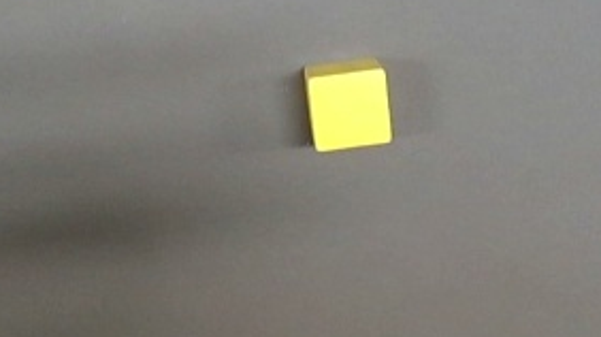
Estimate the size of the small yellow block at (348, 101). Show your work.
True size ≈ 5.5 cm
Opposite edges: (343, 63), (354, 146)
Apparent size = √((354 - 343)² + (146 - 63)²) = 84 px
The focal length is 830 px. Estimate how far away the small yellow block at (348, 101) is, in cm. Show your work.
Distance = focal length × true size / apparent size = 830 × 5.5 / 84 = 54.3 cm
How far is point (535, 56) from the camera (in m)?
0.570
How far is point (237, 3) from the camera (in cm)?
55.7
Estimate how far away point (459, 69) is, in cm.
57.3
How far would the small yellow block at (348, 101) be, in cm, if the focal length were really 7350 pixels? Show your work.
Distance = focal length × true size / apparent size = 7350 × 5.5 / 84 = 481.2 cm
